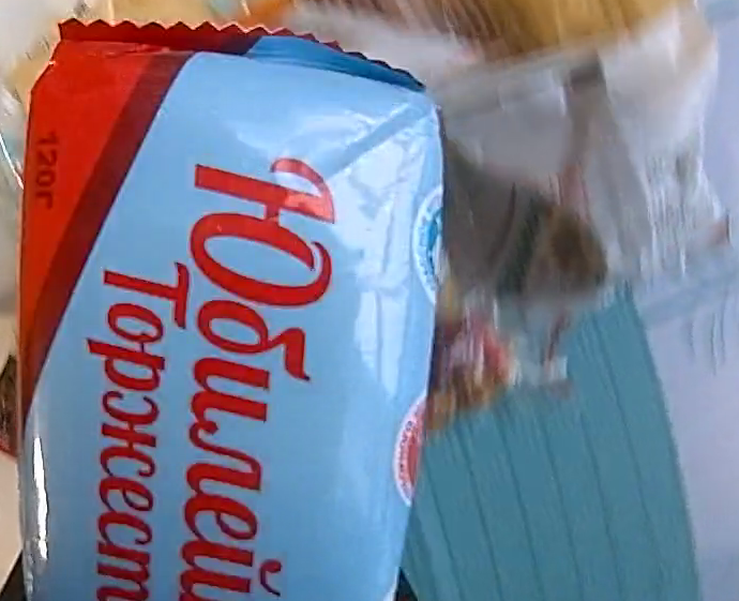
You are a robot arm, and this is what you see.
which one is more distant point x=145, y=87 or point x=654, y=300 point x=654, y=300
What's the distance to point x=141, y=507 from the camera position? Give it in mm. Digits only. 75
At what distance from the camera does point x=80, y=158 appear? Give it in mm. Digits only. 74
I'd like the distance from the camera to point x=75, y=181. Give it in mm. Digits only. 74
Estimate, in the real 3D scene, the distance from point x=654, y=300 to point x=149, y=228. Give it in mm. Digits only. 225
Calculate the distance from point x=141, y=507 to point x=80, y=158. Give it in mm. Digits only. 45
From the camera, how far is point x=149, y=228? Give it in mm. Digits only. 76
